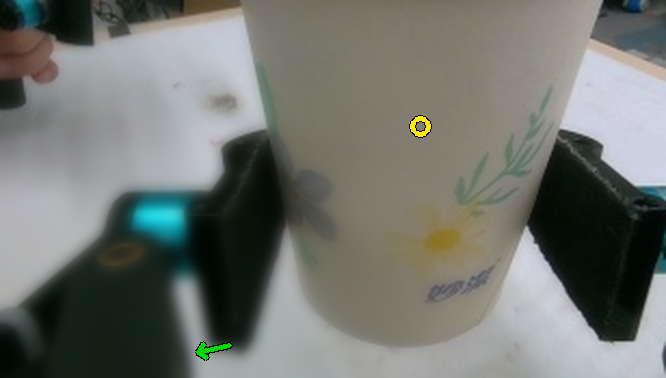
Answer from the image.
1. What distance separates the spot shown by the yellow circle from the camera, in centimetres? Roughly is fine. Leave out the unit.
6
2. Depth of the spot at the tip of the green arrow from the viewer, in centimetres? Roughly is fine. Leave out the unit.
20
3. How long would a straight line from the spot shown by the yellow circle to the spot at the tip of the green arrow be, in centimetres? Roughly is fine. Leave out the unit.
17
